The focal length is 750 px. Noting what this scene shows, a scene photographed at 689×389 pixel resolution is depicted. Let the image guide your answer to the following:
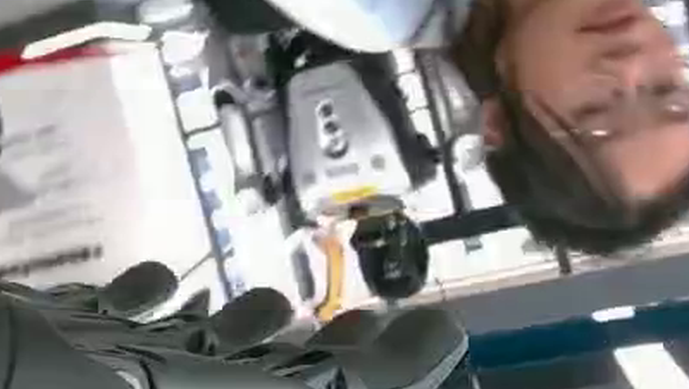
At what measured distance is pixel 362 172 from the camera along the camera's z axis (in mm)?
1905

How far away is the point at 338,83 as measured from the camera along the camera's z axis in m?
1.85

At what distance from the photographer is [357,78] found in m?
1.84

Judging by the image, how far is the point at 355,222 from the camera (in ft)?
6.53

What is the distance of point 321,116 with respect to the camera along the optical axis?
186.6cm

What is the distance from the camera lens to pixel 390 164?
6.236 ft
